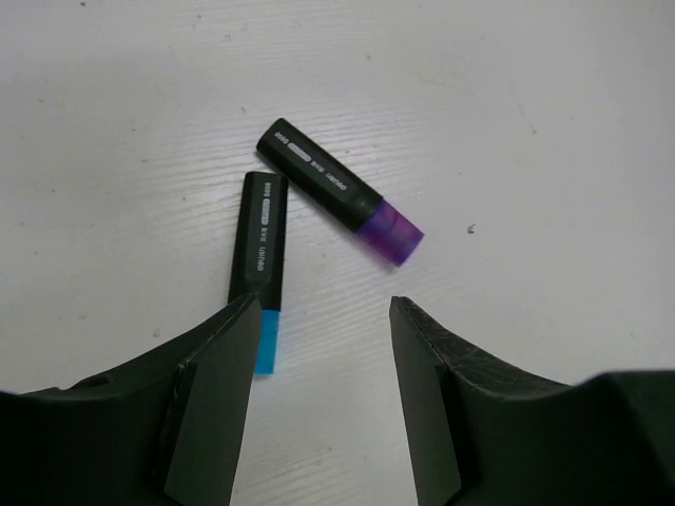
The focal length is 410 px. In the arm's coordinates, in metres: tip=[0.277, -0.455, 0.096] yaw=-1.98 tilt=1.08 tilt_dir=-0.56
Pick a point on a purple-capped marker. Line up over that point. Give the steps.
Purple-capped marker: pixel (360, 208)
Going straight down, the gripper lands at: (290, 311)
Offset right in the picture ≈ 0.035 m
Offset up in the picture ≈ 0.055 m
Picture right, in the arm's axes = (cos(yaw), sin(yaw)) = (cos(-1.98), sin(-1.98)) = (-0.398, -0.917)
Picture up, in the arm's axes = (-sin(yaw), cos(yaw)) = (0.917, -0.398)
Move = offset right · picture right + offset up · picture up = 0.035 · (-0.398, -0.917) + 0.055 · (0.917, -0.398) = (0.037, -0.054) m
New position = tip + move = (0.277, -0.455) + (0.037, -0.054) = (0.314, -0.509) m
Distance to move = √(0.037² + (-0.054)²) = 0.065 m
Lined up before moving (within 0.02 m)? 0.065 ≥ 0.02, so no
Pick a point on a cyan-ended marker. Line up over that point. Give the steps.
Cyan-ended marker: pixel (261, 227)
Going straight down, the gripper lands at: (290, 311)
Offset right in the picture ≈ -0.019 m
Offset up in the picture ≈ 0.043 m
Picture right, in the arm's axes = (cos(yaw), sin(yaw)) = (cos(-1.98), sin(-1.98)) = (-0.398, -0.917)
Picture up, in the arm's axes = (-sin(yaw), cos(yaw)) = (0.917, -0.398)
Move = offset right · picture right + offset up · picture up = -0.019 · (-0.398, -0.917) + 0.043 · (0.917, -0.398) = (0.047, 0.000) m
New position = tip + move = (0.277, -0.455) + (0.047, 0.000) = (0.324, -0.455) m
Distance to move = √(0.047² + 0.000²) = 0.047 m
Lined up before moving (within 0.02 m)? 0.047 ≥ 0.02, so no
